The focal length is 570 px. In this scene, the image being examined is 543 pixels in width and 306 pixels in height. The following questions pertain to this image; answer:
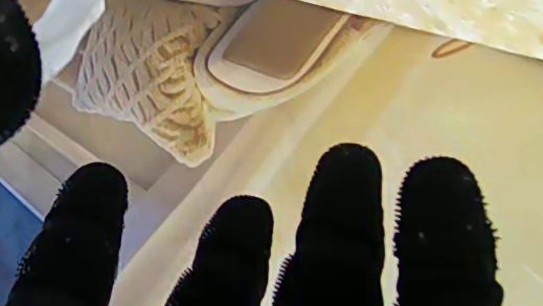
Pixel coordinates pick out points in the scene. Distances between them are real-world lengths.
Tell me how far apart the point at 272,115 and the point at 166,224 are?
0.132 m

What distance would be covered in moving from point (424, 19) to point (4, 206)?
405 mm

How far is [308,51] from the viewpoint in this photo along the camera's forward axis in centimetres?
54.2

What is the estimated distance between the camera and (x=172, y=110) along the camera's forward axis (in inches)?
21.98

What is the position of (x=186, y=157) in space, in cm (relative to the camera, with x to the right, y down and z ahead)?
(-7.7, 0.4, 51.5)

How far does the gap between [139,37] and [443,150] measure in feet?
1.115

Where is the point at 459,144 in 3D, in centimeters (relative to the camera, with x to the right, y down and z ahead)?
(13.2, -0.9, 46.7)

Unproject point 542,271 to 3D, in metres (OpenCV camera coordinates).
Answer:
(0.164, 0.072, 0.422)

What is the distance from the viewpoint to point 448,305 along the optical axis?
0.119m

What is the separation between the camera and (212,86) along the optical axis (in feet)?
1.833

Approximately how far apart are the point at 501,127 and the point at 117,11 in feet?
1.411

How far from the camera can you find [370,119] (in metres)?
0.491

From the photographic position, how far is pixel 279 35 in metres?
0.567

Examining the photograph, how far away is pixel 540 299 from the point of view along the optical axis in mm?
416

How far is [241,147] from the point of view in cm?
50.5

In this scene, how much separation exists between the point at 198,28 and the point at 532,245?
361 millimetres

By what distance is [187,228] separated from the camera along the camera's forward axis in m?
0.468

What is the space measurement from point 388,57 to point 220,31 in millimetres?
182
